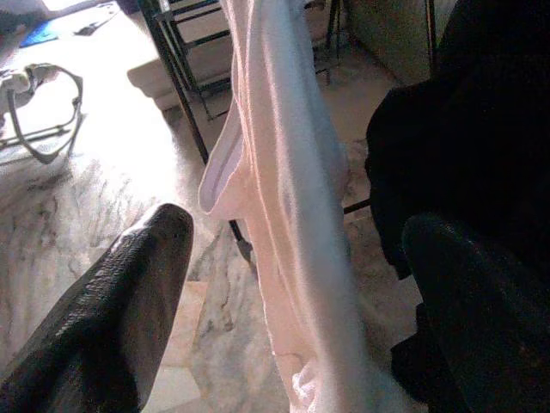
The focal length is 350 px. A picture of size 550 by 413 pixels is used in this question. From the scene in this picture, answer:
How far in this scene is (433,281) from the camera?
0.086m

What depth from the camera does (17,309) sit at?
911 mm

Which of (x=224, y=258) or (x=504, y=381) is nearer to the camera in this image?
(x=504, y=381)

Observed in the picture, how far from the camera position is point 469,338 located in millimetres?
71

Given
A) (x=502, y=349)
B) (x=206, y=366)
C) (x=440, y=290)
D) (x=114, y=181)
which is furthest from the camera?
(x=114, y=181)

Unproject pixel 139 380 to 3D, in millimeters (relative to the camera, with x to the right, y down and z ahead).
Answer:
(-27, 34, 67)

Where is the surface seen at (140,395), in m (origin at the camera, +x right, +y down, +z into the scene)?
(-0.027, 0.037, 0.068)

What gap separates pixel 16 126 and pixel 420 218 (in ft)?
4.600

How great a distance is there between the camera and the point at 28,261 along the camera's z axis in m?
1.005

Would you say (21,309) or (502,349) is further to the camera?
(21,309)

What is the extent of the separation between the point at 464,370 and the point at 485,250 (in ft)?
0.088

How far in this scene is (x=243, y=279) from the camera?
85.8cm

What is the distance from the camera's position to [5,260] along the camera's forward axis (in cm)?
102.5

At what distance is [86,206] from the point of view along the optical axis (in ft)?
3.643

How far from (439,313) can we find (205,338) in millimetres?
779

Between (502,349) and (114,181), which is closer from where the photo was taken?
(502,349)

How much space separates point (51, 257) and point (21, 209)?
0.954ft

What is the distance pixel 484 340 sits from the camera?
6.7 centimetres

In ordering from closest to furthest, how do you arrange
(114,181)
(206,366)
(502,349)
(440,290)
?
(502,349)
(440,290)
(206,366)
(114,181)

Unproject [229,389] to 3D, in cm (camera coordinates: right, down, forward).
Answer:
(-10.0, 37.6, 71.2)

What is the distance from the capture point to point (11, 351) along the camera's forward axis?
839 millimetres

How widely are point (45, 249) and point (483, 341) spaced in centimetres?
120.8
